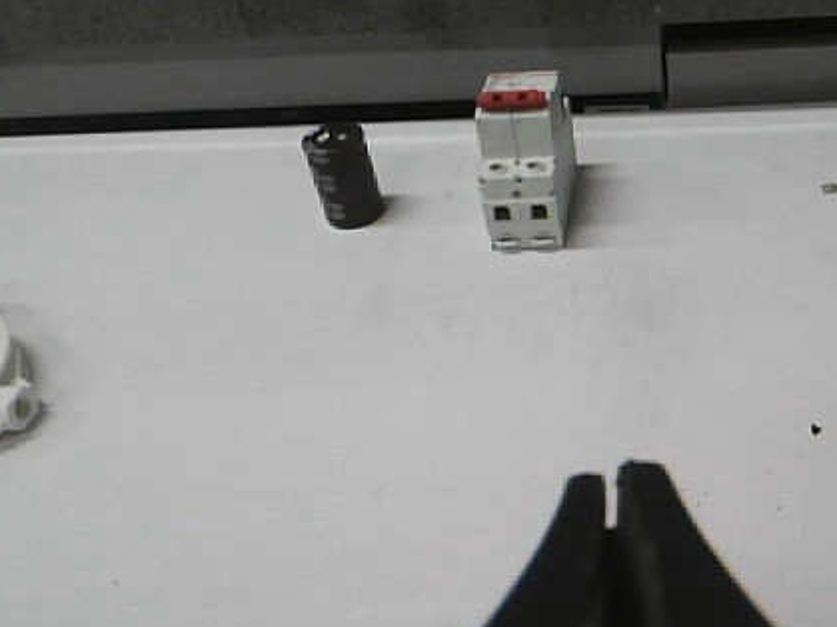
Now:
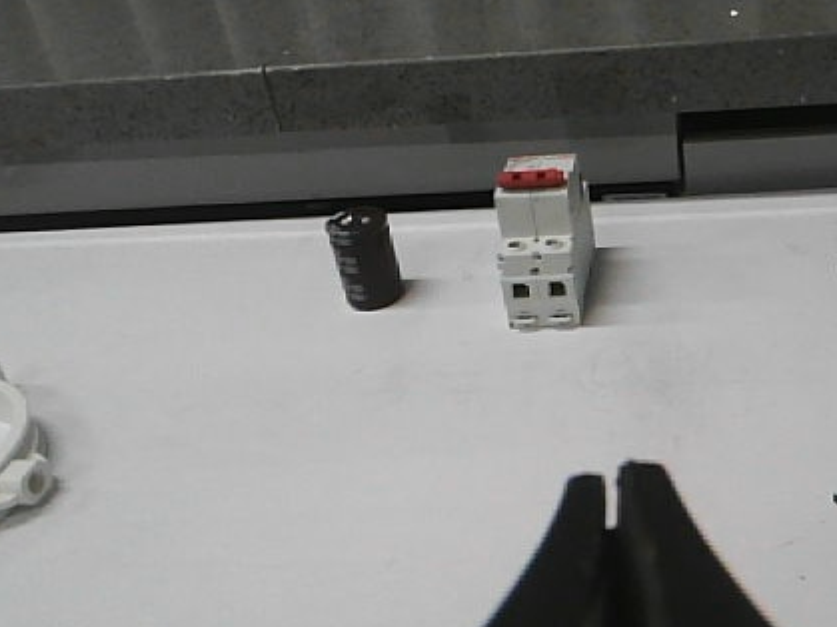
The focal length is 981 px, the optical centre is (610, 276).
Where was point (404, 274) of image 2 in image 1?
[383, 190]
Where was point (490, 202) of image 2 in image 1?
[470, 117]
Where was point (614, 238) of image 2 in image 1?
[596, 154]
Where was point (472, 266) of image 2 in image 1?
[453, 182]
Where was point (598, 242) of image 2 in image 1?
[580, 159]
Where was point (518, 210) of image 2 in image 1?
[499, 131]
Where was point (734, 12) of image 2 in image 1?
out of view
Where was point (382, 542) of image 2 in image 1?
[371, 470]
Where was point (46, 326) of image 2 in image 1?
[20, 241]
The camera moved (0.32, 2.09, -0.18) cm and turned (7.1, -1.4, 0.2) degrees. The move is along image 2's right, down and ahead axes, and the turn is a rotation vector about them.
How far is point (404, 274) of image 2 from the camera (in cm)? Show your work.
In image 1: (383, 190)
Lens distortion: small
With the camera's turn undone = (383, 190) rotated by (-7.1, 1.4, -0.2) degrees = (409, 313)
Shift in y = 313 − 274 = 39 px
Pixels from centre = 313 − 276 = 37 px
Depth = (focal length × move down − pixels from centre × move ahead) ÷ shift = (981 × 2.09 − 37 × (-0.18)) ÷ 39 = (2050.29 − (-6.66)) ÷ 39 = 2056.95 ÷ 39 = 52.7 cm
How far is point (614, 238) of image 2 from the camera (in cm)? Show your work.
In image 1: (596, 154)
Lens distortion: small
With the camera's turn undone = (596, 154) rotated by (-7.1, 1.4, -0.2) degrees = (620, 276)
Shift in y = 276 − 238 = 38 px
Pixels from centre = 276 − 276 = 0 px
Depth = (focal length × move down − pixels from centre × move ahead) ÷ shift = (981 × 2.09 − 0 × (-0.18)) ÷ 38 = (2050.29 − 0) ÷ 38 = 2050.29 ÷ 38 = 54.0 cm
